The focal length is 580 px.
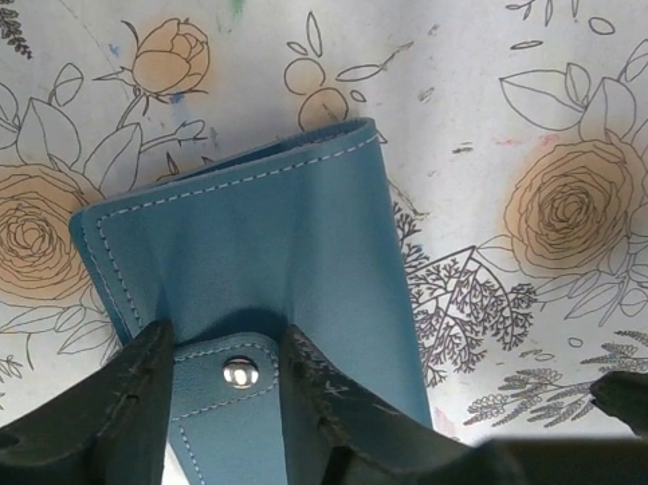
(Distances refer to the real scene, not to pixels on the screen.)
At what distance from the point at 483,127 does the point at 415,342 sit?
0.193 ft

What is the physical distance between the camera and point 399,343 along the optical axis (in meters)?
0.156

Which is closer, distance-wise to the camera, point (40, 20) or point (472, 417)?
point (40, 20)

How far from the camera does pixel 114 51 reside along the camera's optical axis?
12.8 cm

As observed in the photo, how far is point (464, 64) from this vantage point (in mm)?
150

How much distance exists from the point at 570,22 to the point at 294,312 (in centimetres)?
9.8

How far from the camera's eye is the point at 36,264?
0.142 meters

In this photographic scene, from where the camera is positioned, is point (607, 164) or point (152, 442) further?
point (607, 164)

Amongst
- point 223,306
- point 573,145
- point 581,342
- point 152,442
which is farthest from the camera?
point 581,342

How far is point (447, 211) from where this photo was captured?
0.165 metres

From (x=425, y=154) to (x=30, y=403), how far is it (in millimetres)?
133

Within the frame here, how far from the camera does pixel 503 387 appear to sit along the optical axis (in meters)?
0.195

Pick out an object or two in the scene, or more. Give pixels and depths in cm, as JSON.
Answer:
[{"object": "card holder", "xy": [264, 244], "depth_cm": 13.5}, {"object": "metal snap", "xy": [240, 370], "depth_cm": 14.3}]

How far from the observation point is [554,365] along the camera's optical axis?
195 millimetres

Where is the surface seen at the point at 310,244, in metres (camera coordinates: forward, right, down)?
(0.138, -0.004, 0.001)

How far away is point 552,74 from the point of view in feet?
0.514

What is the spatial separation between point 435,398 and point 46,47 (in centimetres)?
15.1

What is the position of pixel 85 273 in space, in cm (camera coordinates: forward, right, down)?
(14.7, -6.4, 0.8)
